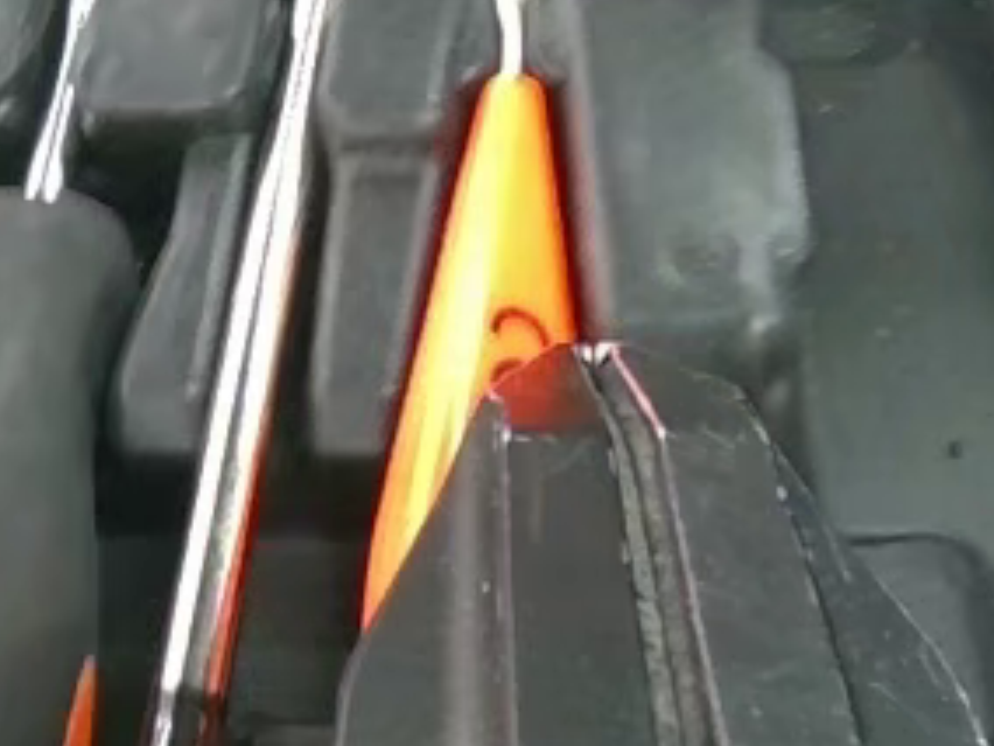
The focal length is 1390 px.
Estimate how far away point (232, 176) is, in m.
0.121
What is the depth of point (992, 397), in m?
0.120
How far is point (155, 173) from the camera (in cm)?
12.5
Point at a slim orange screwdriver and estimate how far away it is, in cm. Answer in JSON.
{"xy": [502, 302], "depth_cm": 11.0}
